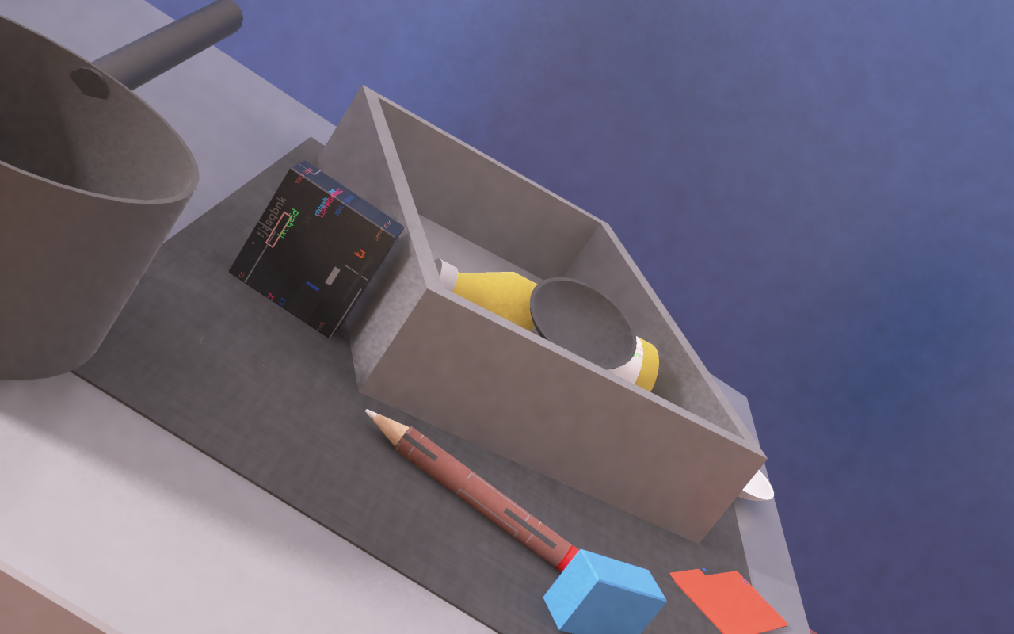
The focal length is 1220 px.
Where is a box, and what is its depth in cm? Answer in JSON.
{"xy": [315, 248], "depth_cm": 72.1}
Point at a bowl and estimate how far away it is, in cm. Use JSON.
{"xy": [582, 322], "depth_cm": 84.1}
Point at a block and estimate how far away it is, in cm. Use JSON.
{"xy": [603, 597], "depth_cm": 60.0}
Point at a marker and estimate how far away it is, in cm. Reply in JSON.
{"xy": [477, 492], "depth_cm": 65.3}
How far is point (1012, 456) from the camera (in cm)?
318.5
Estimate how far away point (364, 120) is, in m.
0.950
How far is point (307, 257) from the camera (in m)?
0.723
